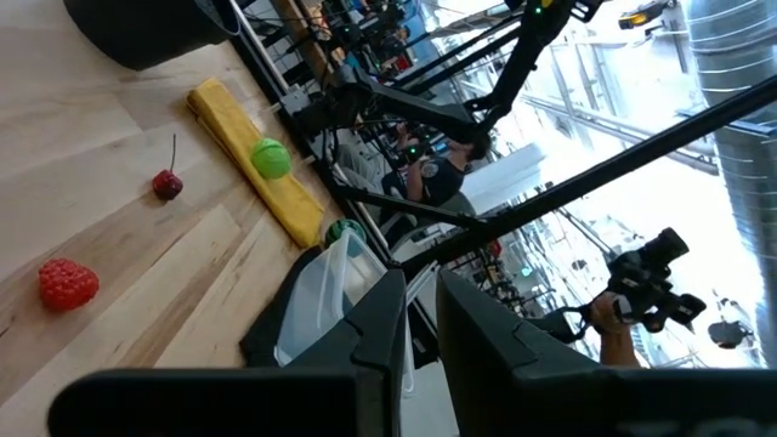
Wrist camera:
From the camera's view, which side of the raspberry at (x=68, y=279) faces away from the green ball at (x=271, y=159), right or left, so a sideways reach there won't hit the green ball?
Left.
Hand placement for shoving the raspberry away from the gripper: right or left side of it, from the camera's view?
Right.
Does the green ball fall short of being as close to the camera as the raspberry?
Yes.
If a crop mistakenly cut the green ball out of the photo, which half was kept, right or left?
Right.
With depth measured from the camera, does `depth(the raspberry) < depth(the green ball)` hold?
Yes.
